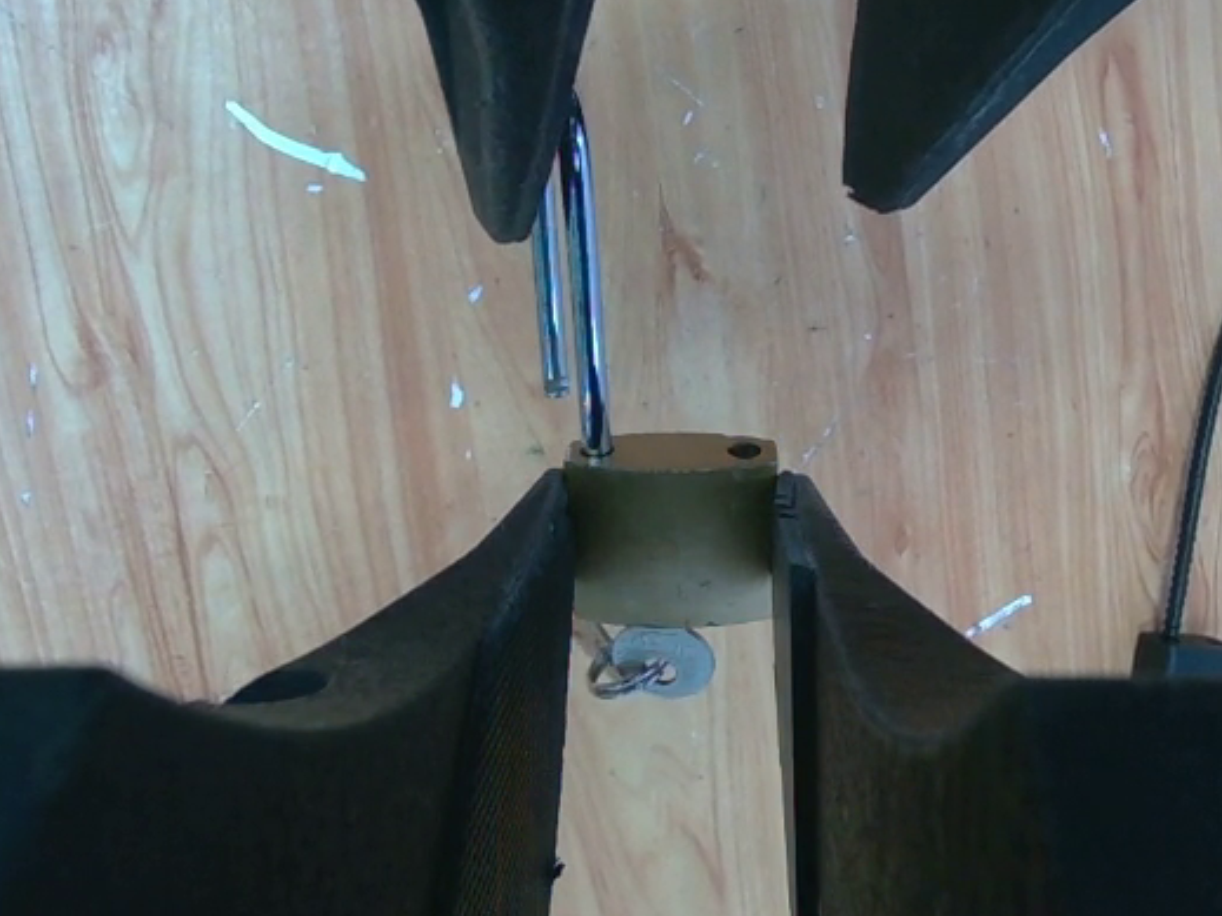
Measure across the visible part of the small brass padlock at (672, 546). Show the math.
True span ≈ 2.7 cm
Edge pixels: (672, 434), (672, 625)
Span in pixels = 625 - 434 = 191 px
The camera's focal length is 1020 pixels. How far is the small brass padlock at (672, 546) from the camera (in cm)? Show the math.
Depth = focal length × true span / span in pixels = 1020 × 2.7 / 191 = 14.4 cm
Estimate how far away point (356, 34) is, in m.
0.244
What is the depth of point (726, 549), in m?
0.140
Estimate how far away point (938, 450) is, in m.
0.315
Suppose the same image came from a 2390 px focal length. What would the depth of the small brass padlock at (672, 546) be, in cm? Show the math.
Depth = focal length × true span / span in pixels = 2390 × 2.7 / 191 = 33.8 cm
